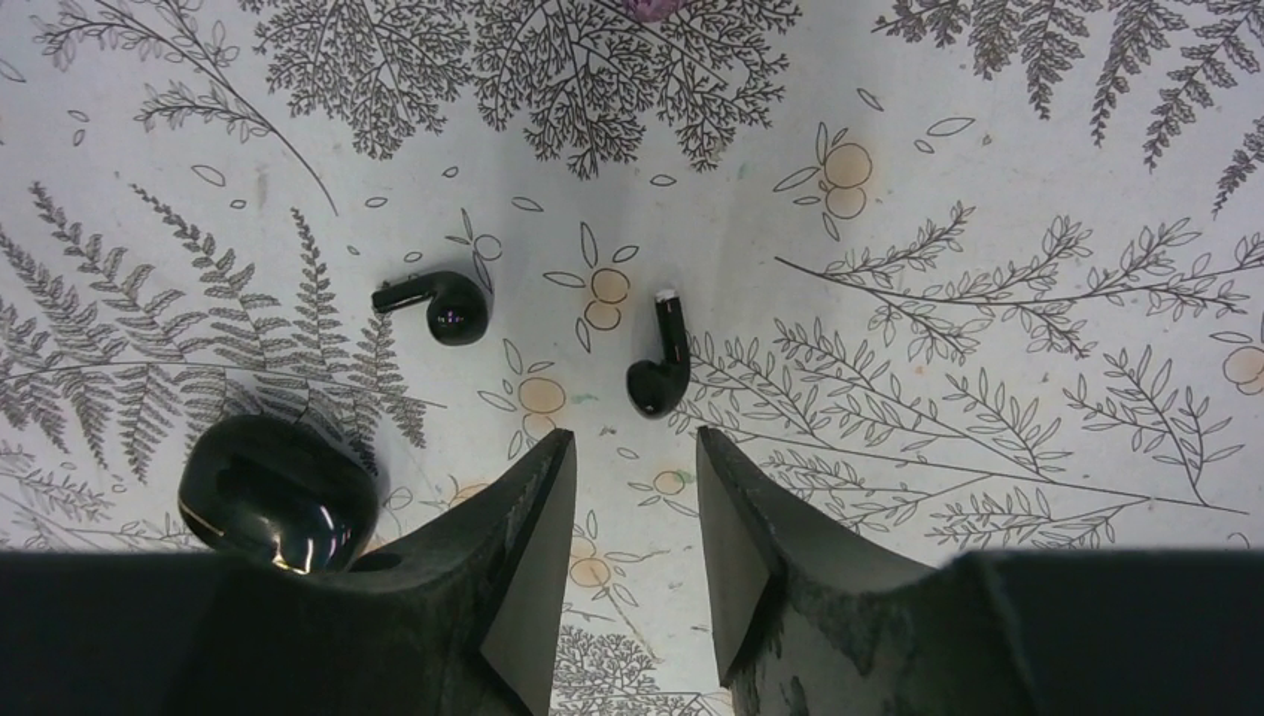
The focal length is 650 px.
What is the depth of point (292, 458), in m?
0.17
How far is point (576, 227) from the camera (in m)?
0.15
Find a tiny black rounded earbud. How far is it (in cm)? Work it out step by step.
Location: (453, 294)
Edges: (398, 283), (487, 326)
Size in the image = √((487 - 398)² + (326 - 283)²) = 99 px
Real size ≈ 2.5 cm
Distance from the camera = focal length · real size / size in the image = 650 · 2.5 / 99 = 16.4 cm
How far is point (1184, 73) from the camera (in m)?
0.13
